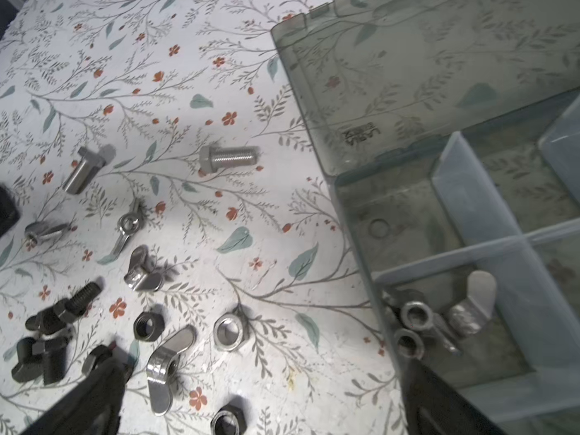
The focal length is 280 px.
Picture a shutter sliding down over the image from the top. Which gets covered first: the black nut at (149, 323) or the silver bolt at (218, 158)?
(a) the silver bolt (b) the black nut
(a) the silver bolt
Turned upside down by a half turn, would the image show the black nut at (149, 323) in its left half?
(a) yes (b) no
(b) no
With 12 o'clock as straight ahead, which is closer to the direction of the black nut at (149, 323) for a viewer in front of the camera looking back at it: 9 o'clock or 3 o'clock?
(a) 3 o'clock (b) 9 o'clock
(a) 3 o'clock
